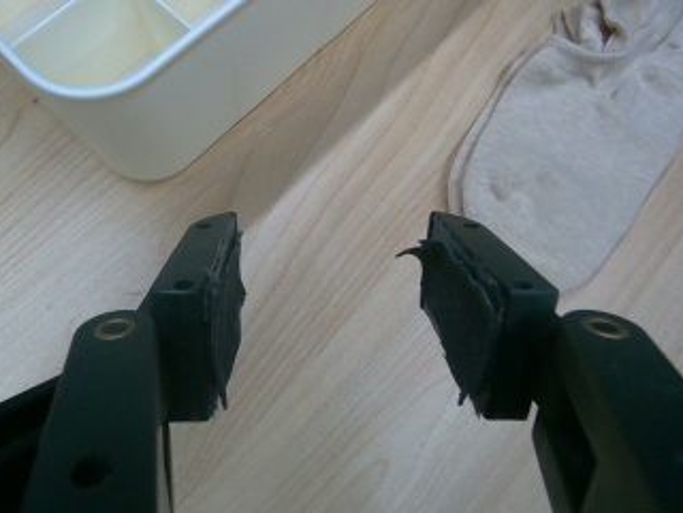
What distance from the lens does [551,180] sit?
0.230 metres

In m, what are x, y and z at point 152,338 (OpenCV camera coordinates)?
(-0.030, 0.013, 0.071)

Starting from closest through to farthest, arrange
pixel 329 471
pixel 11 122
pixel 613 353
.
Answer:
pixel 613 353, pixel 329 471, pixel 11 122

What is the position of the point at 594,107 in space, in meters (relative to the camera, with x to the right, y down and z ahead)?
(0.128, -0.075, 0.246)

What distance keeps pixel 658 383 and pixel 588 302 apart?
0.165m

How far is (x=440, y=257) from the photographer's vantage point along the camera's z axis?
0.105 m

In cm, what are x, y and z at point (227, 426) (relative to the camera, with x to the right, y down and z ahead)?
(-4.6, 6.8, 18.2)

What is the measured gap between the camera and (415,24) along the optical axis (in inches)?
9.77

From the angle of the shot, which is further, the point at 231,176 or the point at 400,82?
the point at 400,82

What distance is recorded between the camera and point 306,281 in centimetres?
20.2

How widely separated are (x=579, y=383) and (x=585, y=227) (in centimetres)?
17.9

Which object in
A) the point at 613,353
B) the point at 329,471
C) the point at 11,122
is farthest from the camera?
the point at 11,122

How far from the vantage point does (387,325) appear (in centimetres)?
20.1

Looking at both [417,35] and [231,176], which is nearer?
[231,176]

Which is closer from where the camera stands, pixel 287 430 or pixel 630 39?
pixel 287 430

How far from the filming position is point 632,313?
217 mm

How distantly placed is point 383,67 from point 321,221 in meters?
0.090

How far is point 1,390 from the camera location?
17.4 centimetres

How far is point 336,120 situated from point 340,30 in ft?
0.163

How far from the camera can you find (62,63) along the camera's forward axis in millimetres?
191

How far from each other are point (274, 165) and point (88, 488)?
18.2 cm

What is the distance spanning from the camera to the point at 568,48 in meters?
0.255

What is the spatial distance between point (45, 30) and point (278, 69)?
97mm
